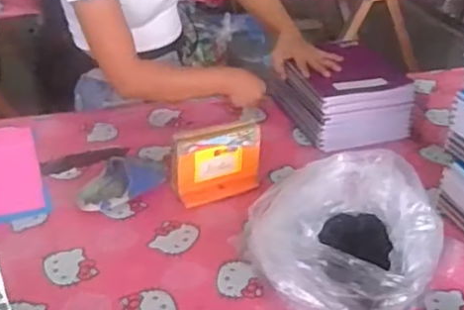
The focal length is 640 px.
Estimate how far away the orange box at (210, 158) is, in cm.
111.5
